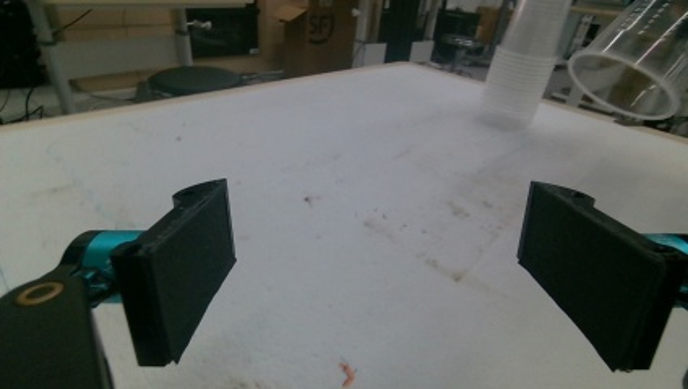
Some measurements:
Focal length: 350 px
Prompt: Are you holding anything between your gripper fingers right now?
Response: No, the space between my gripper fingers is empty.

Prompt: Report the depth value at the small orange scrap at (348, 373). I need it in cm.
Response: 15.7 centimetres

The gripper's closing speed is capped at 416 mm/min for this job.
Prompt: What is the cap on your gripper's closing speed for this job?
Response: My gripper's closing speed is capped at 416 mm/min.

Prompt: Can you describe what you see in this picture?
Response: Two black gripper fingers with teal parts reach over a scuffed white tabletop, with clear plastic cups at the upper right and a cluttered room with a cardboard box and a round stool in the background.

Prompt: What's the camera depth reading for point (416, 54), in cm?
Response: 251.8 centimetres

Prompt: which of point (158, 328) and point (276, 294) does the camera see from farther away
Response: point (276, 294)

